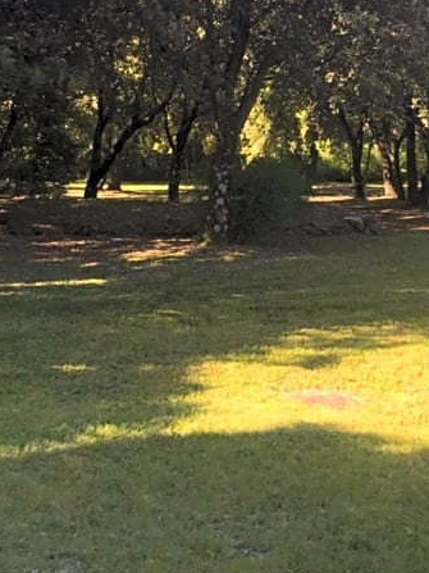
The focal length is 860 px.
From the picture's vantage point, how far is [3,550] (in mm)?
4316

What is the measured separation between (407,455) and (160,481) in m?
1.59

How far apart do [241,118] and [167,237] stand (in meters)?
3.57

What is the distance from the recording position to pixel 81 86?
17565 millimetres

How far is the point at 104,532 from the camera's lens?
4506mm

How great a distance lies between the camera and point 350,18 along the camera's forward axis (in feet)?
50.5

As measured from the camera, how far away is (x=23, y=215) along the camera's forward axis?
22.3 m

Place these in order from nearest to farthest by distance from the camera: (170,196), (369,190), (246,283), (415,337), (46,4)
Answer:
(415,337), (246,283), (46,4), (170,196), (369,190)

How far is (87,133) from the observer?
3079 cm

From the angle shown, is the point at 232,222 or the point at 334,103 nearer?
the point at 232,222

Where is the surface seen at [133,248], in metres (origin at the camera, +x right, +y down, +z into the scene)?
(-1.70, -0.83, 18.40)

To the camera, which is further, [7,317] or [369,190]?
[369,190]

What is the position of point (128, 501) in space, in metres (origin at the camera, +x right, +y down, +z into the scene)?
(-0.46, 1.14, 4.88)

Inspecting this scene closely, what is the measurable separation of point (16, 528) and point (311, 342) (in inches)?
197

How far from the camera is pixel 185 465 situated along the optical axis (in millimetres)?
5420

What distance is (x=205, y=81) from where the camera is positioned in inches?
655

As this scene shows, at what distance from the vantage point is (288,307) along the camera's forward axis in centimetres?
1132

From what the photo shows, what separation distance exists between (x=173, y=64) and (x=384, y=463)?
12.5 m

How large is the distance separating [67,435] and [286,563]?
7.65ft

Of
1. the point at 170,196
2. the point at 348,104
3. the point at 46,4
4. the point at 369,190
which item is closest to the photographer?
the point at 46,4

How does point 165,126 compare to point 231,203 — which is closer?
point 231,203

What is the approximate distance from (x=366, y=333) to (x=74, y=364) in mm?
3272

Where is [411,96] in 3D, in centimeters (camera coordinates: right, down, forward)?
(548, -524, 2320)
